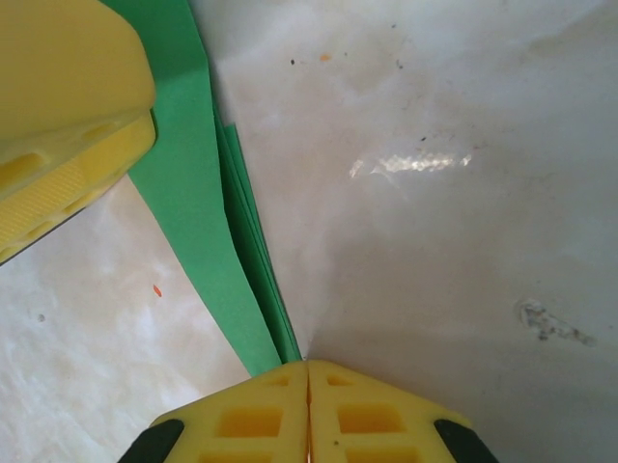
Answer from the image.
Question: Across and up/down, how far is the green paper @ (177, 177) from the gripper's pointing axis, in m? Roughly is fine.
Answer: It's 0.03m left and 0.04m up in the gripper's frame.

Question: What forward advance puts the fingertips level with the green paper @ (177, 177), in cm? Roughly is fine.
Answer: That'd be 3cm.

